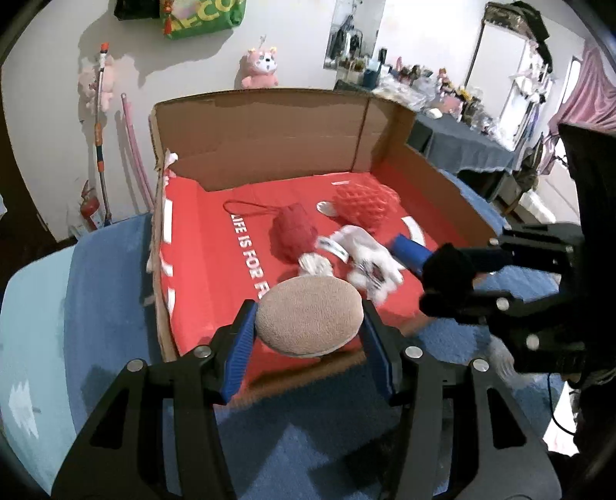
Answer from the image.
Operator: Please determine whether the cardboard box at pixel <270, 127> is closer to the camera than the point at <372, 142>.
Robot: Yes.
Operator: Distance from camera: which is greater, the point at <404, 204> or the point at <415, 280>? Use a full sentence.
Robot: Of the pair the point at <404, 204> and the point at <415, 280>, the one farther out is the point at <404, 204>.
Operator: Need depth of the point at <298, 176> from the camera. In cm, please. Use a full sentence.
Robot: The point at <298, 176> has a depth from the camera of 34.5 centimeters.
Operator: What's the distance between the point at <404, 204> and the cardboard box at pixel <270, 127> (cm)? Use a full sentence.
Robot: The distance of the point at <404, 204> from the cardboard box at pixel <270, 127> is about 22.8 centimeters.
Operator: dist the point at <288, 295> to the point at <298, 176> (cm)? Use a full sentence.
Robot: From the point at <288, 295> to the point at <298, 176> it is 26.2 centimeters.
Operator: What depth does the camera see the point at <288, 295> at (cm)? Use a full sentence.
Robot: Looking through the camera, the point at <288, 295> is about 11.6 centimeters away.
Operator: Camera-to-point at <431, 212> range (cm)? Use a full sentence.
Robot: The image puts the point at <431, 212> at a depth of 31.5 centimeters.
